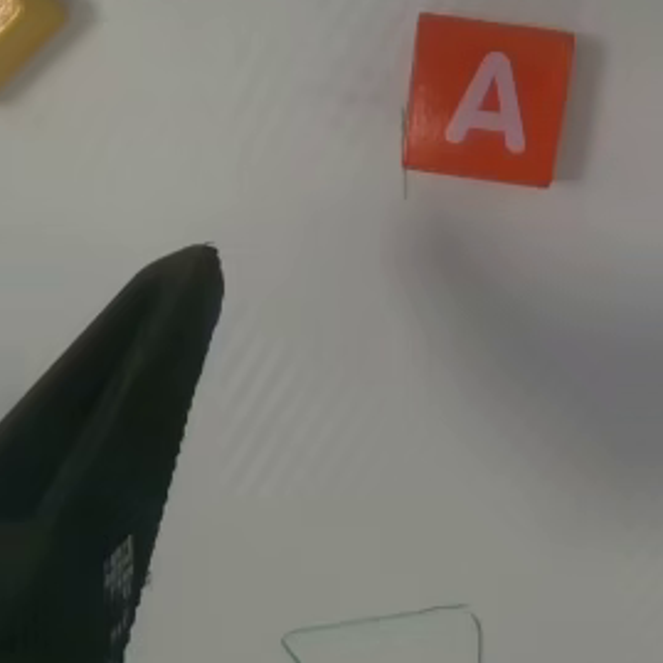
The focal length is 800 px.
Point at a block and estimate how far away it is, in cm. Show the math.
Location: (491, 102)
Endpoints: (409, 91), (563, 110)
Apparent size = √((563 − 409)² + (110 − 91)²) = 155 px
Actual size ≈ 3.0 cm
Distance from the camera = focal length × actual size ÷ apparent size = 800 × 3.0 ÷ 155 = 15.5 cm
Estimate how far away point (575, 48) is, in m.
0.165
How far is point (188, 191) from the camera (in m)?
0.176
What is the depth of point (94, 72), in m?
0.170
